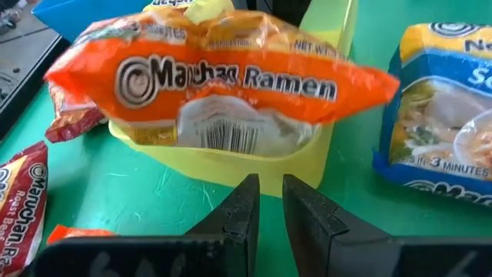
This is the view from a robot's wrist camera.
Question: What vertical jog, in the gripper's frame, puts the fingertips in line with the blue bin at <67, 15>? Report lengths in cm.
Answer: It's 10.3 centimetres up in the gripper's frame.

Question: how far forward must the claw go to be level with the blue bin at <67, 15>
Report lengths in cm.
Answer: 29.0 centimetres ahead.

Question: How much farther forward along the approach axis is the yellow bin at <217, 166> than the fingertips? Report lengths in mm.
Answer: That'd be 37 millimetres.

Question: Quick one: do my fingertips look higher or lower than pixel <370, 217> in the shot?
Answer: In the shot, the fingertips appear higher than pixel <370, 217>.

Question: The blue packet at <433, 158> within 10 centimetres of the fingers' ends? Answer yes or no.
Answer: Yes.

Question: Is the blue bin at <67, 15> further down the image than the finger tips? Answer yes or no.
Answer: No.

